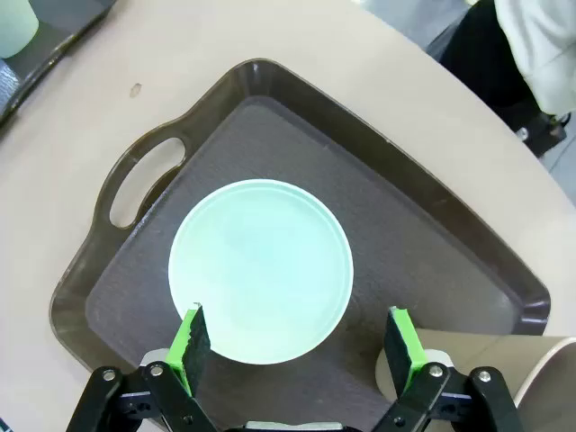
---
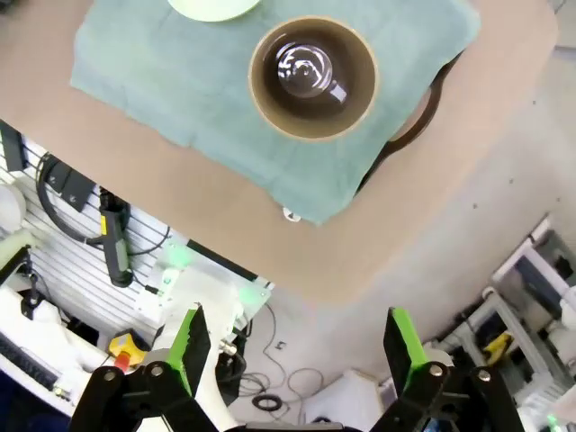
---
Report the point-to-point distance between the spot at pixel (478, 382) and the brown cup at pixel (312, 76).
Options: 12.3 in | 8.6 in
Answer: 12.3 in
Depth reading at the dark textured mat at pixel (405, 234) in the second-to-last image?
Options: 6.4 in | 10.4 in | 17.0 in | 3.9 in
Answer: 10.4 in
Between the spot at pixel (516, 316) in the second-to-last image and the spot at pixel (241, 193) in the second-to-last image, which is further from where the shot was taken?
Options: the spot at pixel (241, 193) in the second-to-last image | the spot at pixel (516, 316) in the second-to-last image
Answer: the spot at pixel (516, 316) in the second-to-last image
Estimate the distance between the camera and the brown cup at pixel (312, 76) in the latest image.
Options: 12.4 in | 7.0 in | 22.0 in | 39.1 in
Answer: 12.4 in
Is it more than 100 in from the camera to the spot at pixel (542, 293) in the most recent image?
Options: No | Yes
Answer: No
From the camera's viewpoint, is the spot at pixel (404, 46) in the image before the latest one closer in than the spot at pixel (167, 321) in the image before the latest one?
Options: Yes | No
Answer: No
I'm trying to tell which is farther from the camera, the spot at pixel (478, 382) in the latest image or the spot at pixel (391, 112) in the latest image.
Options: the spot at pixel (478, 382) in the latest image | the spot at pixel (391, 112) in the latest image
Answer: the spot at pixel (391, 112) in the latest image
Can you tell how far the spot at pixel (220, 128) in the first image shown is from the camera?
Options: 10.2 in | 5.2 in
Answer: 10.2 in
